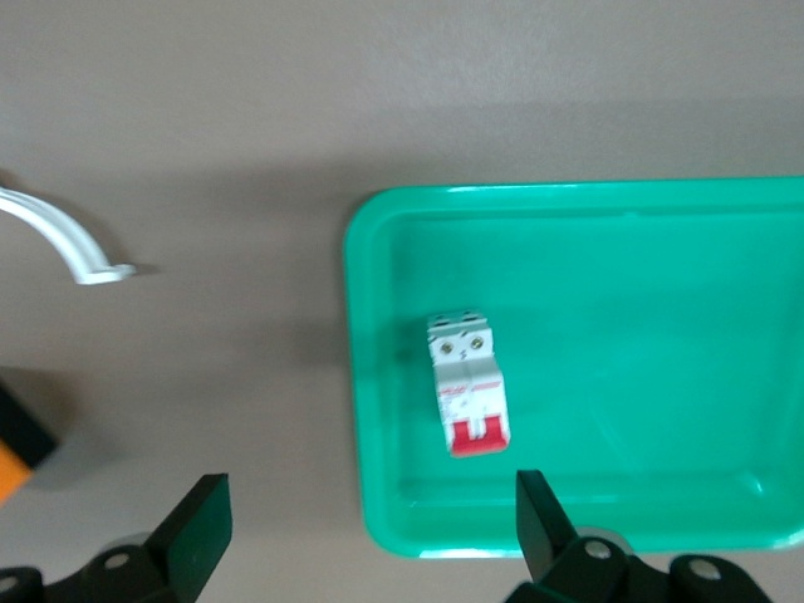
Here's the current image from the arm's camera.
the green tray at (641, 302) offset from gripper (L/R) - 17 cm right
the white breaker left or right of hand - Right
the green tray along-axis offset from the gripper tips - 16 cm
the white breaker depth (from camera) - 26 cm
Up or down in image to aim the fingers at the green tray - Up
